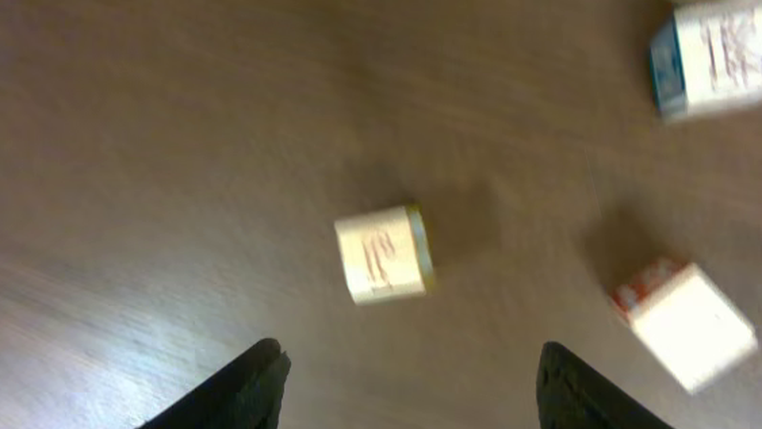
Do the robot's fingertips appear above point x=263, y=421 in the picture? Yes.
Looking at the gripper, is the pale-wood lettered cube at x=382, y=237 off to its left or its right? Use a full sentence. Measured against the claw, the pale-wood lettered cube at x=382, y=237 lies left.
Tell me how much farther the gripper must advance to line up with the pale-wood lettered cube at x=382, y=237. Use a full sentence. To be level with the pale-wood lettered cube at x=382, y=237, the gripper must still advance 3 in.
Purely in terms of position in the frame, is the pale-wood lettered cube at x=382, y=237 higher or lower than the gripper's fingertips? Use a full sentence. The pale-wood lettered cube at x=382, y=237 is higher in the frame.
